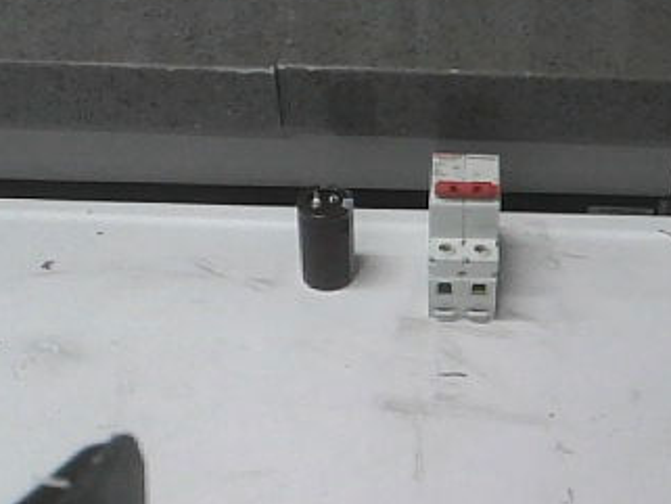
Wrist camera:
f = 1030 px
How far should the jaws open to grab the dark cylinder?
approx. 27 millimeters
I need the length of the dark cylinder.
approx. 57 millimeters
